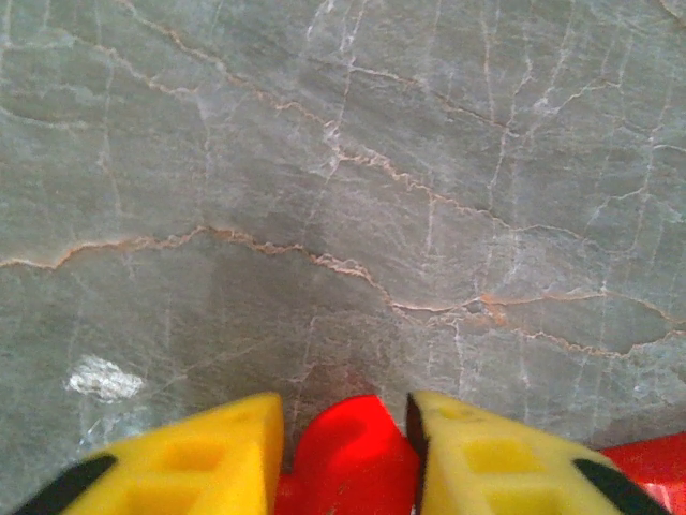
> Give the 3D distance separating the point at (382, 142) and the red lego at (354, 451). (in centimetres) Number only.
7.1
> what is distance of the red lego at (354, 451) to the camera
(in centimetres) Number only.
8.3
> Which is nearer to us in this shot, the point at (669, 254) or the point at (103, 114)?
point at (103, 114)
> In this picture, how far from the camera is the point at (382, 142)? (in centimetres) Number only.
10.5
> Compute the depth of the point at (420, 258) in camera coordinates. (in centimetres) Number only.
10.9
> Could you work out the distance between the point at (497, 19) and the point at (103, 114)? (in centimetres) Number only.
10.0
> Give me the direct distance from the point at (669, 254) to the point at (420, 258). (in centimetres) Number only.
7.6
